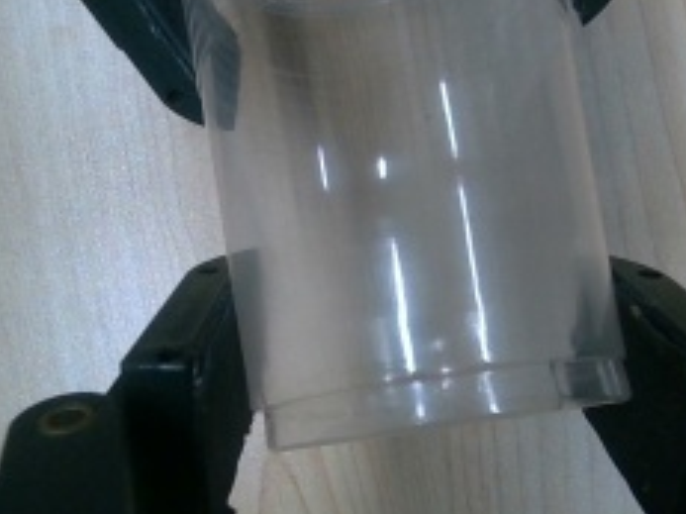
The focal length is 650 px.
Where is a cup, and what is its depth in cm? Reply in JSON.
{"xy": [384, 28], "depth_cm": 7.7}
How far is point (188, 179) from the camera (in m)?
0.169
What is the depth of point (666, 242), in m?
0.176
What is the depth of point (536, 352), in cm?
7.6
